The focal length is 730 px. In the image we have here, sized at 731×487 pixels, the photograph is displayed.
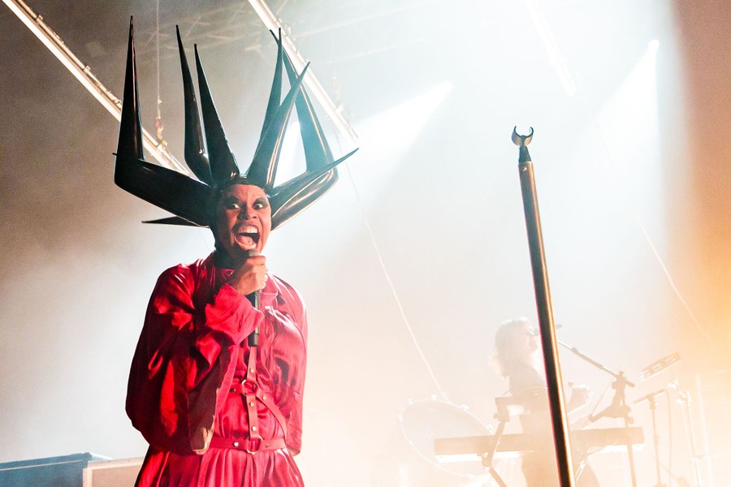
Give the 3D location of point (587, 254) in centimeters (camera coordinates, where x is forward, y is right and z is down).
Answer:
(717, 218, 11)

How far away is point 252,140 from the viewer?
689 cm

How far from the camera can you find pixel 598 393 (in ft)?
23.4

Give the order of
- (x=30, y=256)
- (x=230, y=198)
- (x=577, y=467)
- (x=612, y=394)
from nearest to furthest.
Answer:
(x=230, y=198) → (x=577, y=467) → (x=30, y=256) → (x=612, y=394)

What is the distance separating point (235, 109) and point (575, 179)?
3.35 meters

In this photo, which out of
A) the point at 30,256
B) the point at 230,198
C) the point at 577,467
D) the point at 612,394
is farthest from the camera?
the point at 612,394

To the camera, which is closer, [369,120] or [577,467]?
[577,467]

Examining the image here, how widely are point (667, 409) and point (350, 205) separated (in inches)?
143

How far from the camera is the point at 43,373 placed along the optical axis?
5.86 metres

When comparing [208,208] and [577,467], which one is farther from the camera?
[577,467]

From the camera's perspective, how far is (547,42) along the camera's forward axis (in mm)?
5660

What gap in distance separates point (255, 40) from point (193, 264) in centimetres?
516

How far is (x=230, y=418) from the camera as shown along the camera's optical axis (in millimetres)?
1899

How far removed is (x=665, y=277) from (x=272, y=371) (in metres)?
5.75

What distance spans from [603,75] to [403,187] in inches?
87.2

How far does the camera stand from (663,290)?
6898 millimetres

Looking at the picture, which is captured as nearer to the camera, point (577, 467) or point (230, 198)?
point (230, 198)

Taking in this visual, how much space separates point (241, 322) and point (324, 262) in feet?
19.1

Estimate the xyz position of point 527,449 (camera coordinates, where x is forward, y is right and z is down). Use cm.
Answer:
(394, 87, 111)

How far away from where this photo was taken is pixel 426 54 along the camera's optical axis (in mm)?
7371

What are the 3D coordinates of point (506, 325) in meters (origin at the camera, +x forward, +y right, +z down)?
(4.49, 0.87, 0.50)

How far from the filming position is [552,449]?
387 centimetres

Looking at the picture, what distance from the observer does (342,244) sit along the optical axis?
771cm
